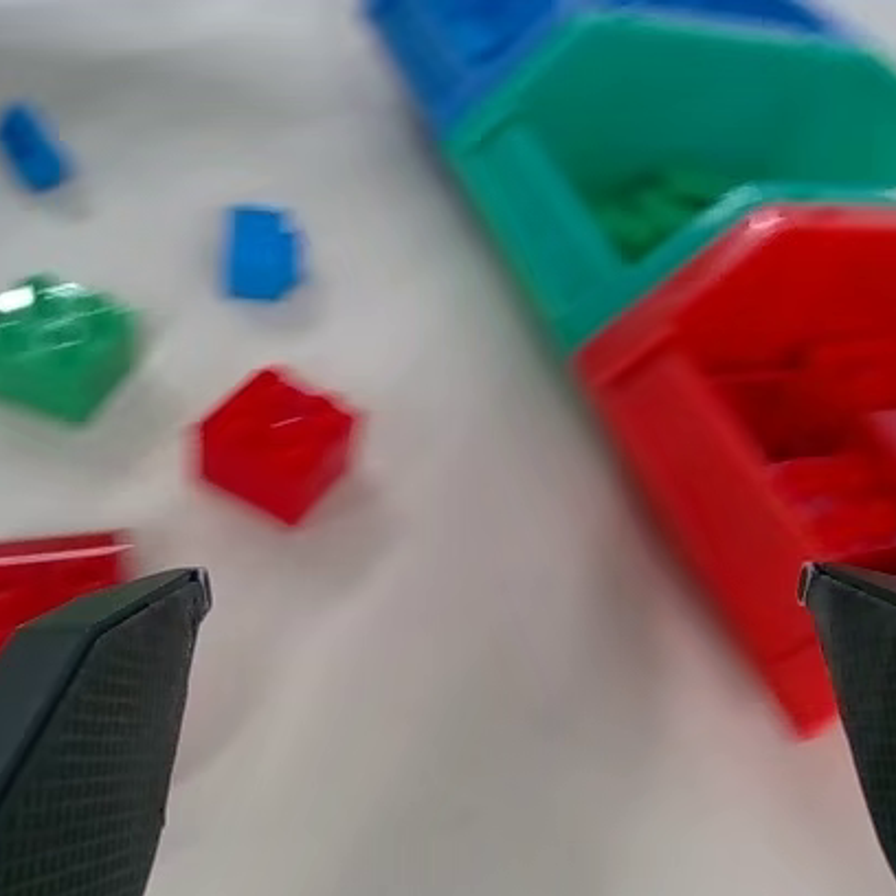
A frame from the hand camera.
Width of the small blue block located at (264,242) please. Answer in centimetres. Return JSON. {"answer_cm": 2.3}
Work out how far the green block located at (53,345) is from the camera's viewpoint. Answer in centimetres. Return JSON. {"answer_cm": 22.1}
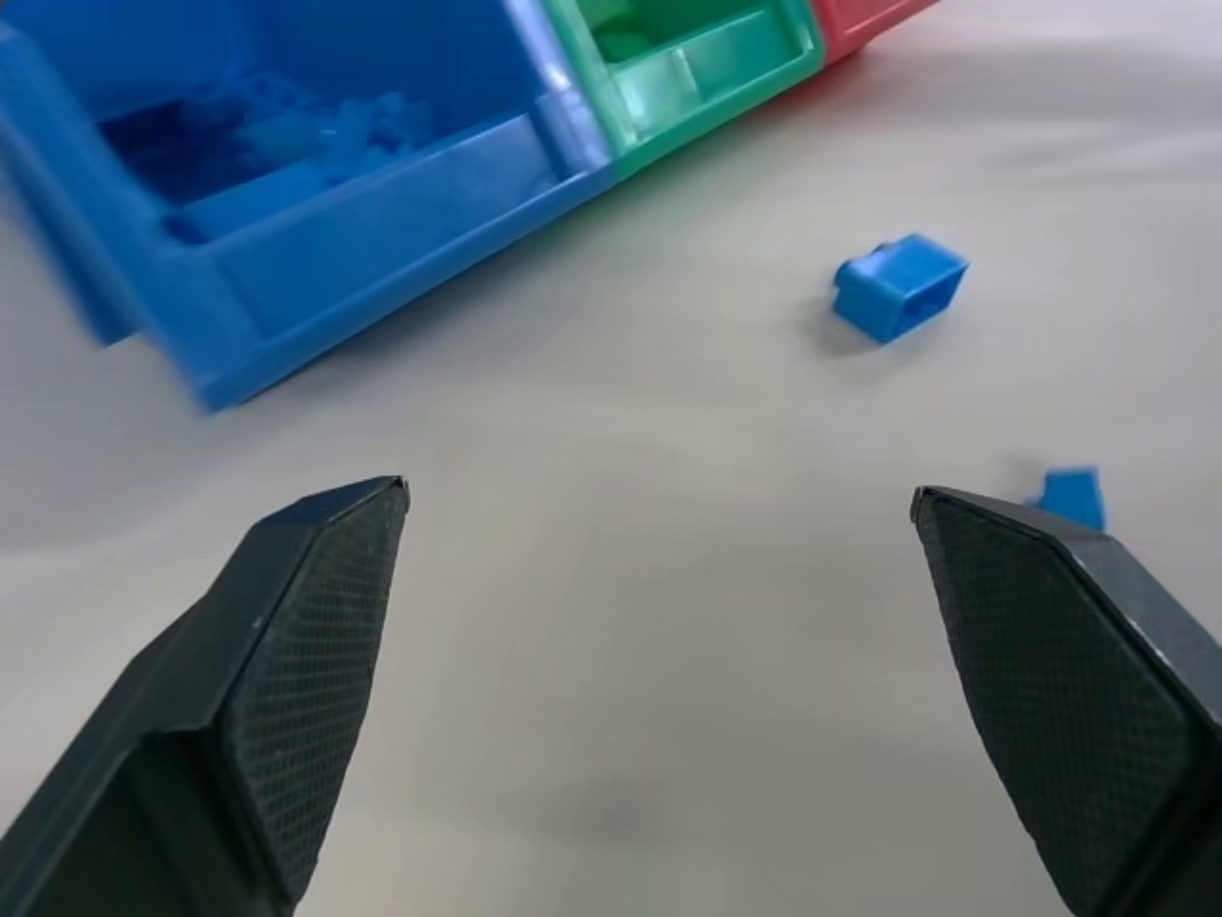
Work out how far the smaller blue block located at (1072,497) is from the camera's viewpoint. Answer in centimetres. Return JSON. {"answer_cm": 15.0}
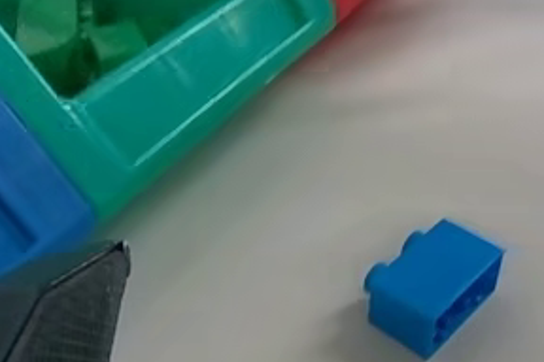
Work out how far the small blue block located at (427,293) is from the camera's viewpoint. Answer in centimetres. Return JSON. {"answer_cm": 18.0}
